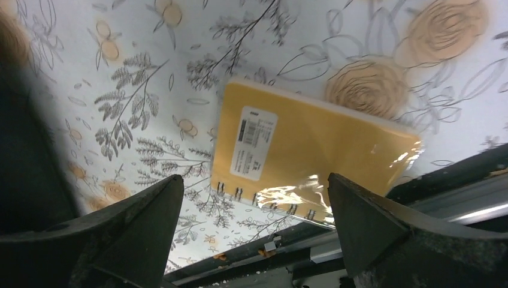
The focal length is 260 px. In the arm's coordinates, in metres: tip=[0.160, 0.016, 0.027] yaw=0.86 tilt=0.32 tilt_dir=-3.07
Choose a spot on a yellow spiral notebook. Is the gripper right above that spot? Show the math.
Yellow spiral notebook: pixel (305, 144)
Going straight down, the gripper lands at: (261, 161)
Offset right in the picture ≈ 0.025 m
Offset up in the picture ≈ 0.017 m
Picture right, in the arm's axes = (cos(yaw), sin(yaw)) = (cos(0.86), sin(0.86)) = (0.652, 0.758)
Picture up, in the arm's axes = (-sin(yaw), cos(yaw)) = (-0.758, 0.652)
Move = offset right × picture right + offset up × picture up = 0.025 × (0.652, 0.758) + 0.017 × (-0.758, 0.652) = (0.003, 0.030) m
Goal = tip + move = (0.160, 0.016) + (0.003, 0.030) = (0.163, 0.046) m
Distance to move = √(0.003² + 0.030²) = 0.030 m
Lined up (within 0.02 m)? 0.030 ≥ 0.02, so no
